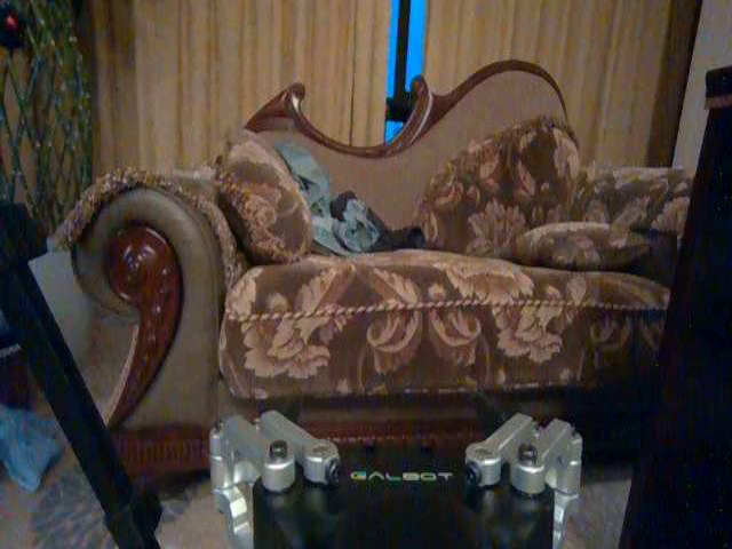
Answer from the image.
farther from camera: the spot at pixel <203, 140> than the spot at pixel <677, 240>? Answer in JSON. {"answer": true}
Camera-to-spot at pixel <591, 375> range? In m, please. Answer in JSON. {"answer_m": 0.98}
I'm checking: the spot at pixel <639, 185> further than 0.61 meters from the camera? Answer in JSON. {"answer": true}
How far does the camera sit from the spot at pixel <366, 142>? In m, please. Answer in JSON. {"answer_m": 2.23}
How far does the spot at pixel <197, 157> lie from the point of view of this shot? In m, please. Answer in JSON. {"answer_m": 2.10}
